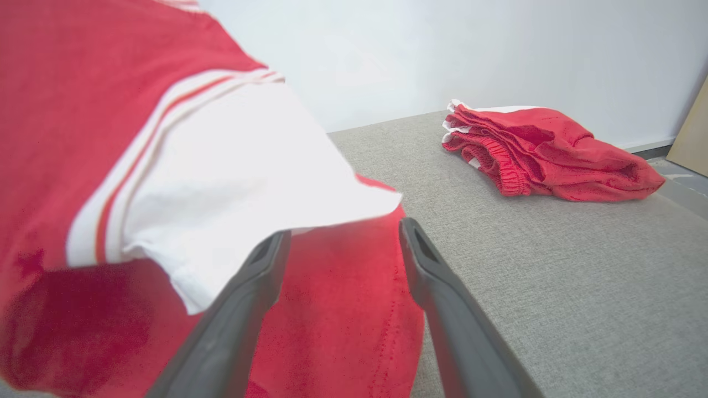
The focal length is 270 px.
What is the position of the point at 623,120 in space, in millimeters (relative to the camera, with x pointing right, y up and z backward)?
(761, 274, -727)

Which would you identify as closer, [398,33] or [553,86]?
[398,33]

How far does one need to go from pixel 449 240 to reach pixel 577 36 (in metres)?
0.718

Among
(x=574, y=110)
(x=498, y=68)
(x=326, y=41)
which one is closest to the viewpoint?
(x=326, y=41)

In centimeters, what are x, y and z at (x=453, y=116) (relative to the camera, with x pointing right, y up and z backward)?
(11.2, 11.4, -30.3)

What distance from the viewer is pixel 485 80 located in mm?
622

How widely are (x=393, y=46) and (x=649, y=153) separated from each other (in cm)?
89.6

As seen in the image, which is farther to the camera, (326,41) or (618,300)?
(326,41)

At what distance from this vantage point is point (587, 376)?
141 millimetres

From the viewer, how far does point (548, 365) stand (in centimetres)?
14.7

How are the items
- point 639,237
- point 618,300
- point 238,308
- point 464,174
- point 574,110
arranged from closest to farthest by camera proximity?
point 238,308, point 618,300, point 639,237, point 464,174, point 574,110

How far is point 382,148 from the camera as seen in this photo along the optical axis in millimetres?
359

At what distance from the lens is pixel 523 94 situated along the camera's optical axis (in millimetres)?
650

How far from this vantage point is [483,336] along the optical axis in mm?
62

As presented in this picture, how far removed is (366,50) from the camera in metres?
0.556

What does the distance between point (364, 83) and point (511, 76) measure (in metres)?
0.353

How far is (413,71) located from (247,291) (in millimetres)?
638

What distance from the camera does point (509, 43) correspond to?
1.916ft

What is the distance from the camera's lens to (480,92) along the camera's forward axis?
0.634 m

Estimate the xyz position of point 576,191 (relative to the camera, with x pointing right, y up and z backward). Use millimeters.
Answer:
(196, 23, -233)

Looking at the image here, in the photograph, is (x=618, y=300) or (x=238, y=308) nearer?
(x=238, y=308)

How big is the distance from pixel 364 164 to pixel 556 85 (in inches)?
25.09

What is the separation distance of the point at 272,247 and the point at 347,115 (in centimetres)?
58.2
